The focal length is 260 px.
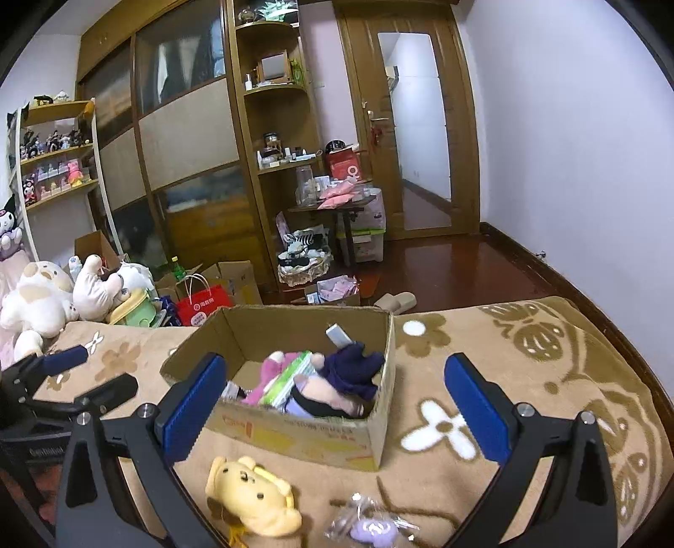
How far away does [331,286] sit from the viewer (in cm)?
125.0

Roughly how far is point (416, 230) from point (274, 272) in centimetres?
115.8

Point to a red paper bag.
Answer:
[202, 305]

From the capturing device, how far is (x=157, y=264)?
5.068 ft

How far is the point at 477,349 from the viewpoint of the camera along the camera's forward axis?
1.069ft

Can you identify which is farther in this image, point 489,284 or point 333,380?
point 489,284

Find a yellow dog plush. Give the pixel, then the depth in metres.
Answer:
(249, 495), 0.165 metres

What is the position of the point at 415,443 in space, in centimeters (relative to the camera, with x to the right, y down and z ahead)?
(8.6, 17.7, 23.1)

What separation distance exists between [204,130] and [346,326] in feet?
4.399

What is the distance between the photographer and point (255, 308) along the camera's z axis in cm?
33.3

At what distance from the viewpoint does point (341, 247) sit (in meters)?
1.624

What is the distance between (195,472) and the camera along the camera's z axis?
215 mm

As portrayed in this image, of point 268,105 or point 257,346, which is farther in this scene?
point 268,105

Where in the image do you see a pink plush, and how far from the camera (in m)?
[269, 372], 0.294 m

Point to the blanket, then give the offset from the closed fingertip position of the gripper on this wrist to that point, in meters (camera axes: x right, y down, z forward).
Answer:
(527, 379), offset (0.247, 0.092, 0.122)

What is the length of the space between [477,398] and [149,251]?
2023 millimetres

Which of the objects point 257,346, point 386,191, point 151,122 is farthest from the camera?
point 386,191

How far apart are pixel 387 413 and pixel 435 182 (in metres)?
1.914

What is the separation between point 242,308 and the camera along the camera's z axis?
0.339 metres

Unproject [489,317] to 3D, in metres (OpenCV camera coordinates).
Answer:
(0.256, 0.063, 0.376)

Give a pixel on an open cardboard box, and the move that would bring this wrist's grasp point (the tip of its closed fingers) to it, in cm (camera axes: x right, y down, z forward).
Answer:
[295,434], offset (-3.7, 10.0, 6.9)

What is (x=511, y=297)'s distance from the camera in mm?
1156

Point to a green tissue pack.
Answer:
[290,377]
